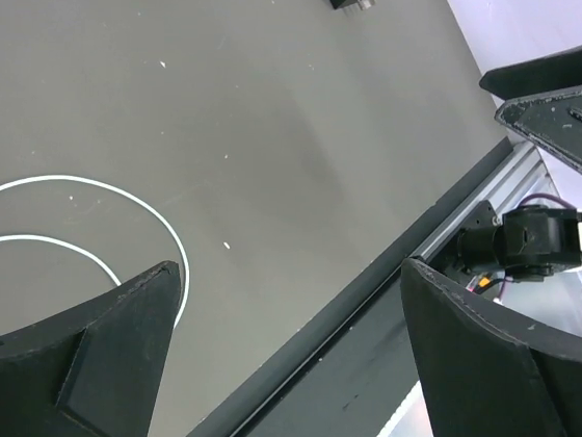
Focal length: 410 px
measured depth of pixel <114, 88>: 36.1 cm.
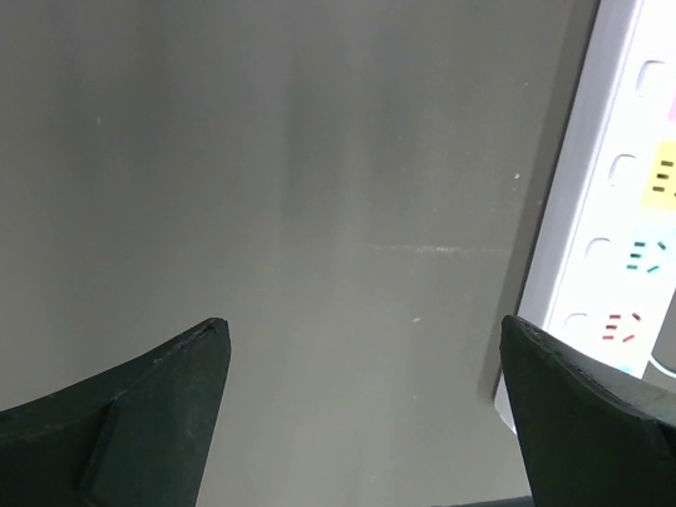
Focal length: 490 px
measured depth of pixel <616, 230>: 24.2 cm.
